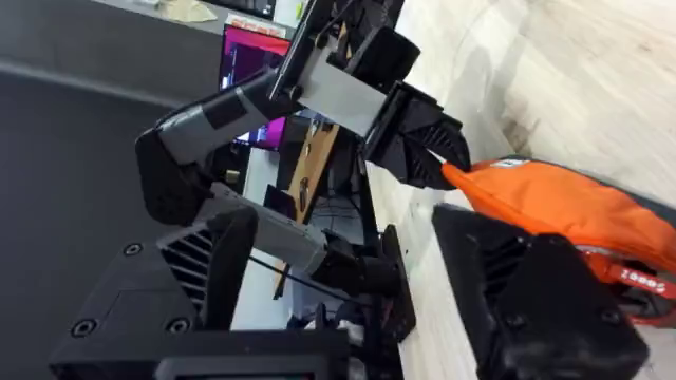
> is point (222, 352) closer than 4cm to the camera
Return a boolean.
False
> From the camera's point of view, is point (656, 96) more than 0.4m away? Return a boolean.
False
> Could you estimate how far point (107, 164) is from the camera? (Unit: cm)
Approximately 287.9cm.
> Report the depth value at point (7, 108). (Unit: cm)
286.3cm or so.
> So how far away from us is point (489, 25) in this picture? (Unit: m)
I'd estimate 0.532m.
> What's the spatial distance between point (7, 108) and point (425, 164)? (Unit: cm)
Approximately 358.9cm.
